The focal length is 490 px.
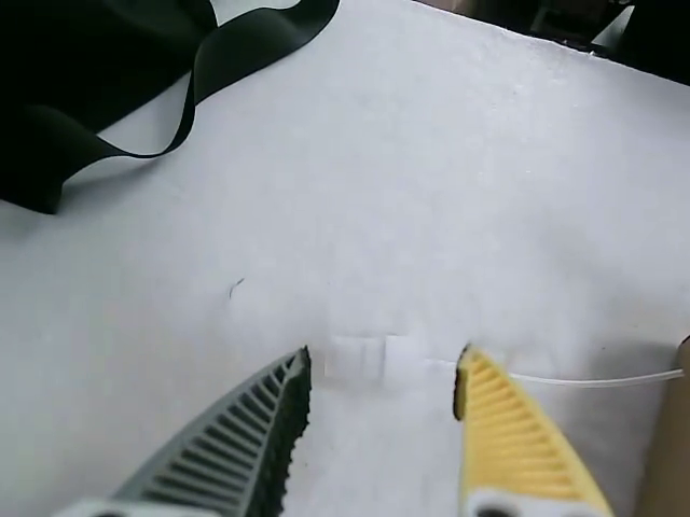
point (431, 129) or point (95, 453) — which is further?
point (431, 129)

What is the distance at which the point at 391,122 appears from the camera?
29.7 cm

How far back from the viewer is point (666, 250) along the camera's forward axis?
10.47 inches

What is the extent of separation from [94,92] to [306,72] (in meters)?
0.128

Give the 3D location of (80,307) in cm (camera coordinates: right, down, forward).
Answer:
(-11.7, 2.5, 22.3)

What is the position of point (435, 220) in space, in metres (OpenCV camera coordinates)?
(0.052, -0.018, 0.261)

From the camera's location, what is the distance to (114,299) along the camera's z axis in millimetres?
226

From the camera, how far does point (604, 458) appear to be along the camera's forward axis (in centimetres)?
20.6

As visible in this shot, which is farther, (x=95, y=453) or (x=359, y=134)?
(x=359, y=134)

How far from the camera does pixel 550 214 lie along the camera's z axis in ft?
0.887

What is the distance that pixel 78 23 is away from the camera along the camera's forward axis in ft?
0.929

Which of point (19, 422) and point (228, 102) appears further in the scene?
point (228, 102)

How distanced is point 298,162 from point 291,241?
2.07 inches

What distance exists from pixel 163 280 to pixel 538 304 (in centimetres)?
18.2

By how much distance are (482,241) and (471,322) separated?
0.156 ft

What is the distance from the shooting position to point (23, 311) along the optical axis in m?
0.222

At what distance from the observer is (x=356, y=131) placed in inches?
11.43

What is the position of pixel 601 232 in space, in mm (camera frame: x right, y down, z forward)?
(144, -12, 268)

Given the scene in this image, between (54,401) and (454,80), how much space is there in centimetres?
28.4

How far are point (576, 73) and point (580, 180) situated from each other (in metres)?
0.094

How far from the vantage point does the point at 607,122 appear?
1.022 ft
